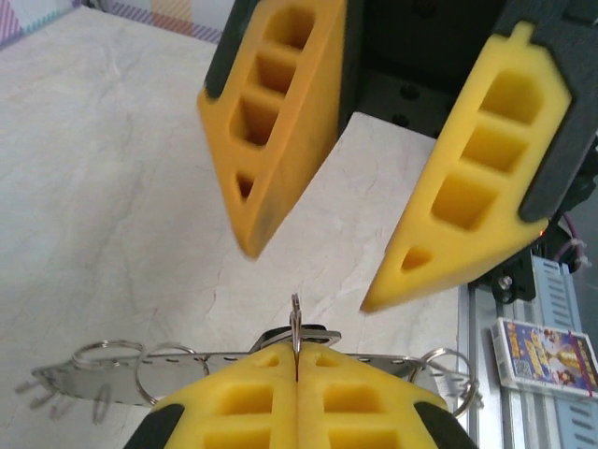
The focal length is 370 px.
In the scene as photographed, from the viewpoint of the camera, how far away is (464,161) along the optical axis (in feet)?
0.24

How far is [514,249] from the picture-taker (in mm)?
74

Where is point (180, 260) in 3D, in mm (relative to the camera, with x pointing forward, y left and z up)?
(370, 114, -35)

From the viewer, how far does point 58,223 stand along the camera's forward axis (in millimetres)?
377

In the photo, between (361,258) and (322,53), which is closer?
(322,53)

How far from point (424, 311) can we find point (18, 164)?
1.572 ft

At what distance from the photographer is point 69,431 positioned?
26.9 centimetres

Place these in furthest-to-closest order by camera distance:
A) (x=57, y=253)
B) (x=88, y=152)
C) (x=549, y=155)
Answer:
1. (x=88, y=152)
2. (x=57, y=253)
3. (x=549, y=155)

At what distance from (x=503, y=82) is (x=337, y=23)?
38 millimetres

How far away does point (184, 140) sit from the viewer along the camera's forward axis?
0.48m

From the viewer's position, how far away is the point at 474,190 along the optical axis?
0.07m

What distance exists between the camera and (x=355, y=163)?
0.49 metres

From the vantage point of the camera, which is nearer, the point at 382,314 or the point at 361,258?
the point at 382,314

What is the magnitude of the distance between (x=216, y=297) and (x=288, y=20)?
0.977 feet

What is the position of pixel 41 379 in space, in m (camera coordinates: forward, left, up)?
(0.286, 0.199, -0.121)

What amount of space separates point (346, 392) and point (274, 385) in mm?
14

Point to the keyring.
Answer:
(109, 344)

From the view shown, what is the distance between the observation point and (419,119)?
0.427ft
